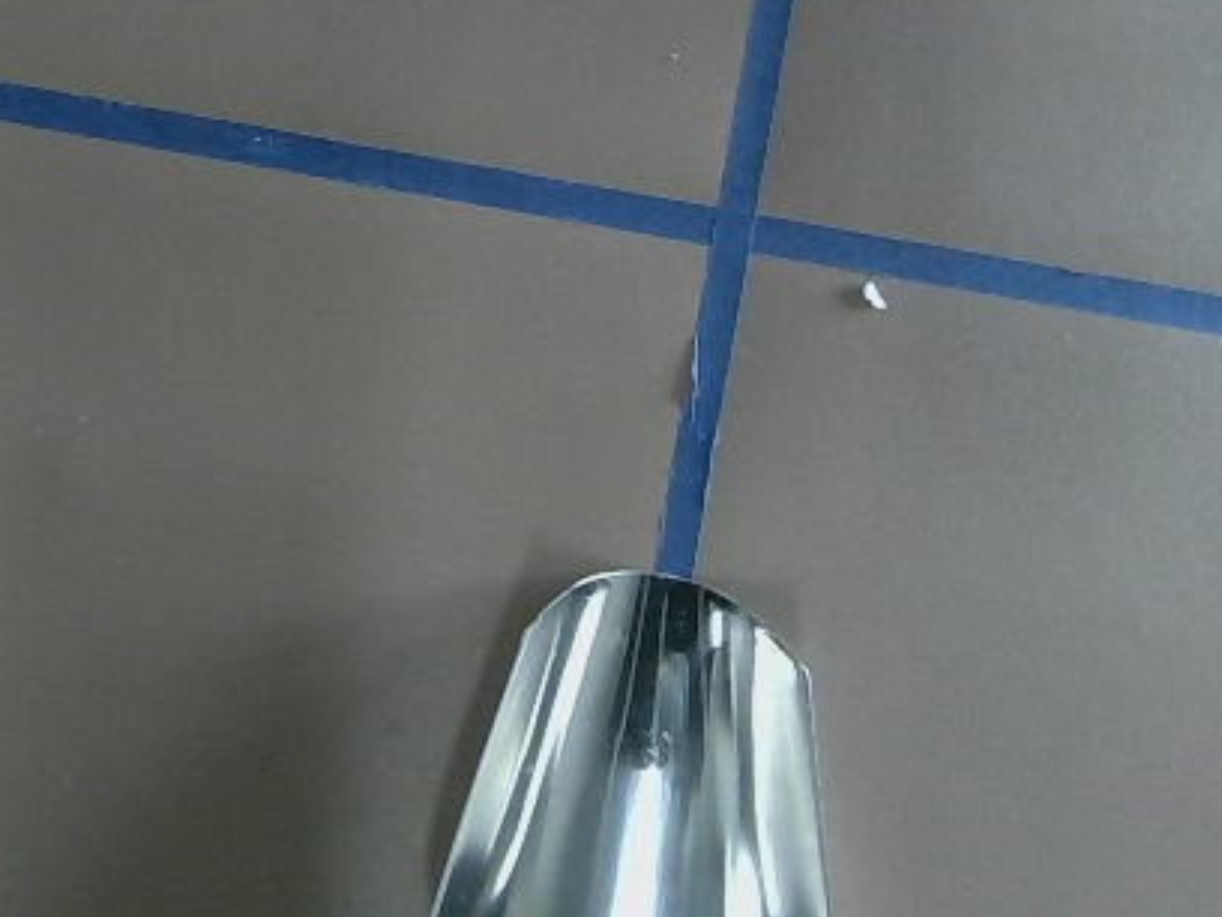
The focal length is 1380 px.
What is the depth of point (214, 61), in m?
0.350
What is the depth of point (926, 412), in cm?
35.5
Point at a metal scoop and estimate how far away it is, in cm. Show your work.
Location: (639, 843)
Endpoints: (474, 782), (816, 782)
Span in the image = 816 - 474 = 342 px
Actual span ≈ 8.4 cm
Depth = focal length × actual span / span in the image = 1380 × 8.4 / 342 = 33.9 cm
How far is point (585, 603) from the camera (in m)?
0.341
